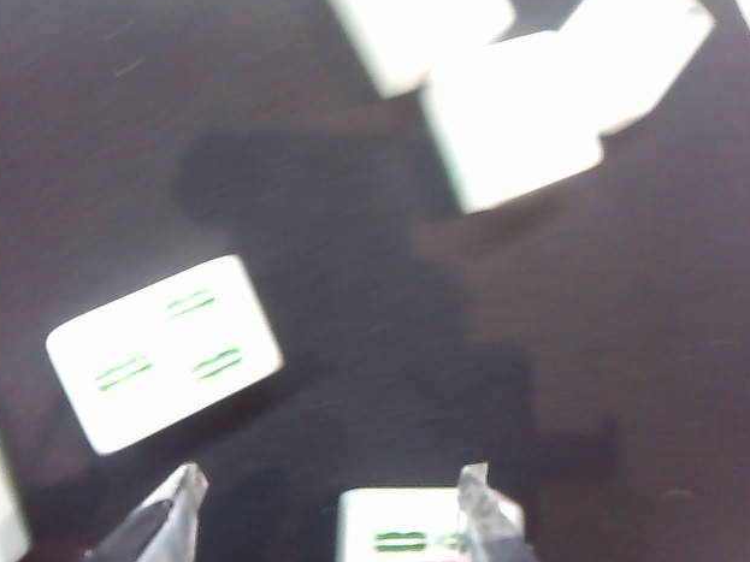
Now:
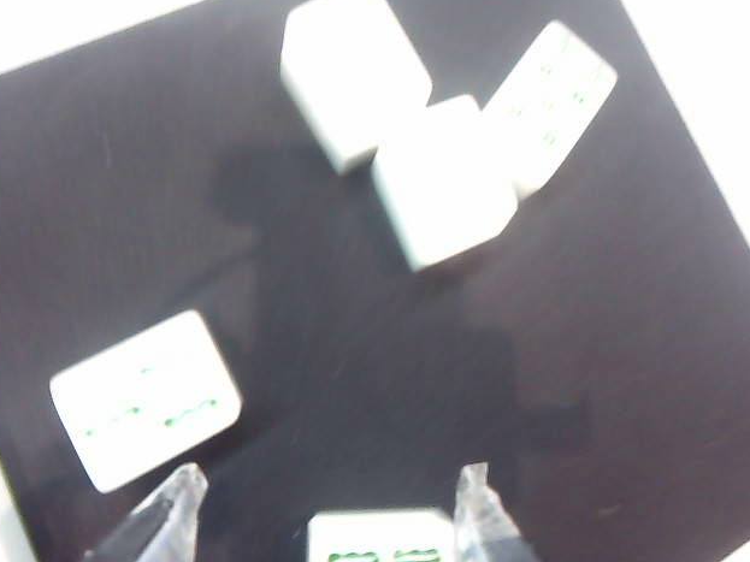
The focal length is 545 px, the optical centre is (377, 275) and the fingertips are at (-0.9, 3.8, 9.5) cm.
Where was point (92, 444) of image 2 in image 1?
[93, 406]
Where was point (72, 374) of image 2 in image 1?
[76, 324]
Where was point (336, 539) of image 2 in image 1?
[373, 515]
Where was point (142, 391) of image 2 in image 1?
[156, 343]
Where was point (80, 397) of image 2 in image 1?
[83, 350]
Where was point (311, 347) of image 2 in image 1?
[348, 298]
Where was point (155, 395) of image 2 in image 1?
[173, 347]
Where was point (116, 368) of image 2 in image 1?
[127, 317]
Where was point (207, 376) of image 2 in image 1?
[241, 326]
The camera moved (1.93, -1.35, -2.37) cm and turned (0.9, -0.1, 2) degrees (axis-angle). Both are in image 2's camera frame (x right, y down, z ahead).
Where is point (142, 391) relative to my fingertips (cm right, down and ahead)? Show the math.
Match in image 1: (156, 343)
Lens distortion: small
Corrected for the turn = (156, 343) rotated by (-0.9, 0.1, -2) degrees = (159, 359)
Disparity in y = 359 - 391 = -32 px
Pixels from centre = 359 - 275 = 84 px
Depth = (focal length * move down - pixels from centre * move ahead) / disparity = (545 * (-1.35) - 84 * (-2.37)) / (-32) = (-735.75 - (-199.08)) / (-32) = -536.67 / (-32) = 16.8 cm
Right of the camera = (x - centre x) * depth / focal length = (142 - 377) * 16.8 / 545 = -7.2 cm
Down from the camera = (y - centre y) * depth / focal length = (391 - 275) * 16.8 / 545 = 3.6 cm
From the fingertips = (right, down, depth) - fingertips = (-7.2, 3.6, 16.8) - (-0.9, 3.8, 9.5) = (-6.3, -0.2, 7.3) cm
If I closed now, would that point be between the fingertips? no
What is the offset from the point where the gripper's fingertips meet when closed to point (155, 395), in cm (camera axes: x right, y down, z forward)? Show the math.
Match in image 1: (173, 347)
Lens distortion: small
Corrected for the turn = (173, 347) rotated by (-0.9, 0.1, -2) degrees = (176, 363)
Disparity in y = 363 - 395 = -32 px
Pixels from centre = 363 - 275 = 88 px
Depth = (focal length * move down - pixels from centre * move ahead) / disparity = (545 * (-1.35) - 88 * (-2.37)) / (-32) = (-735.75 - (-208.56)) / (-32) = -527.19 / (-32) = 16.5 cm
Right of the camera = (x - centre x) * depth / focal length = (155 - 377) * 16.5 / 545 = -6.7 cm
Down from the camera = (y - centre y) * depth / focal length = (395 - 275) * 16.5 / 545 = 3.6 cm
From the fingertips = (right, down, depth) - fingertips = (-6.7, 3.6, 16.5) - (-0.9, 3.8, 9.5) = (-5.8, -0.2, 7.0) cm
If I closed now, would that point be between the fingertips? no
